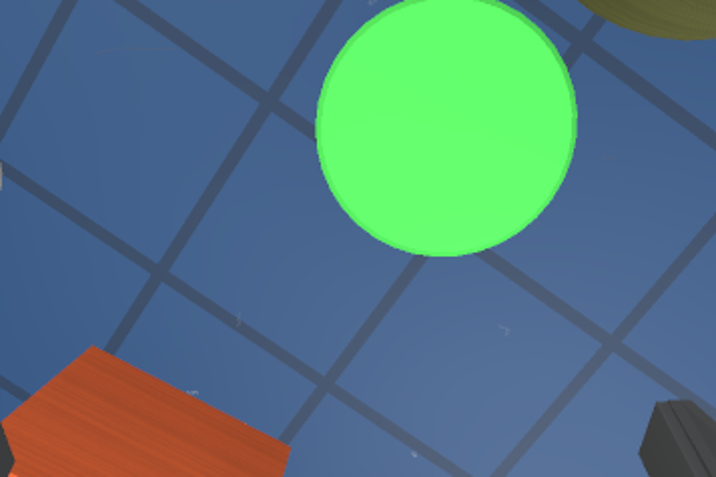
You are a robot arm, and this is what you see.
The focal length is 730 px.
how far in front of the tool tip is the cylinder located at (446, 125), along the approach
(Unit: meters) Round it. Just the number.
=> 0.03
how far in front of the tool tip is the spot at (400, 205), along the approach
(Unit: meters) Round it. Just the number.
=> 0.03
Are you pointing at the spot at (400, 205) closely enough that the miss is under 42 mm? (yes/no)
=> Yes.
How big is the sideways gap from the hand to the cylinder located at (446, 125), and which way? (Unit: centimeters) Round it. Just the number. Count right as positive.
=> 2
